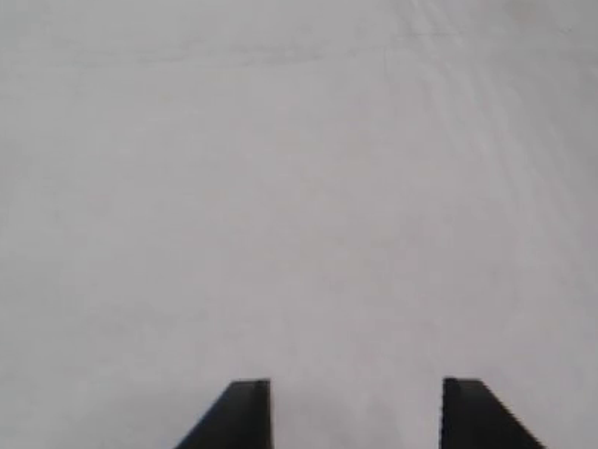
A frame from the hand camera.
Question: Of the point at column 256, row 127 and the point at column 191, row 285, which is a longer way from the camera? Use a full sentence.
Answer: Of the point at column 256, row 127 and the point at column 191, row 285, the one sitting further away is the point at column 256, row 127.

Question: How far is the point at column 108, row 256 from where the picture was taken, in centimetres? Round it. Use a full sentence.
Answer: The camera sees the point at column 108, row 256 at a depth of 23 centimeters.

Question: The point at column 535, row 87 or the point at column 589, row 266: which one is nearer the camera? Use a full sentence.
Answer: Weighing the point at column 535, row 87 against the point at column 589, row 266 for camera distance, the nearer is the point at column 589, row 266.

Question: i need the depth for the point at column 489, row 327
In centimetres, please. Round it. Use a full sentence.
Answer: The estimated depth of the point at column 489, row 327 from the camera is 23 centimeters.

